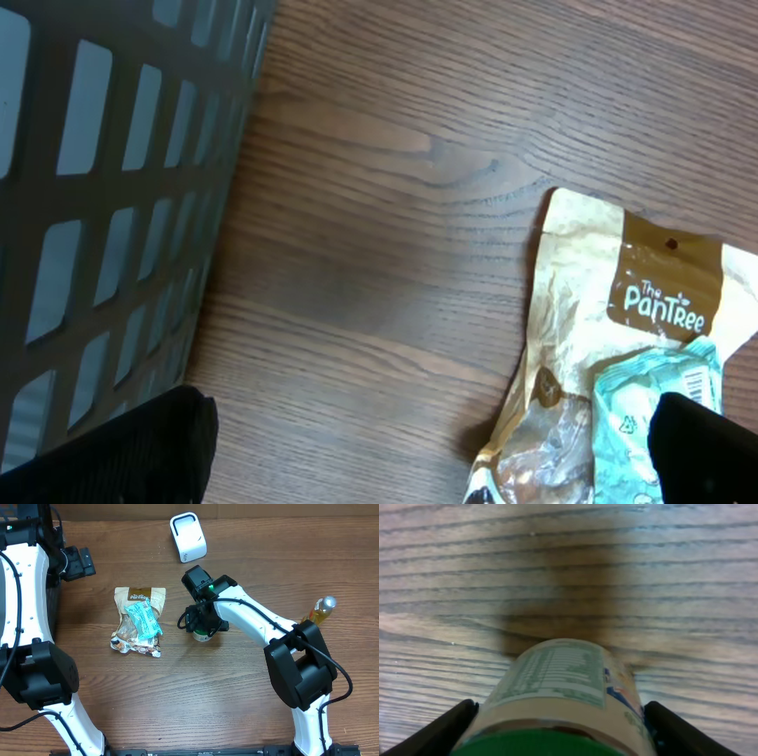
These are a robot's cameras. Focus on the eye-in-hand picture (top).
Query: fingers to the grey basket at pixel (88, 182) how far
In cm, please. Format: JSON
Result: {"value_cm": 9.6}
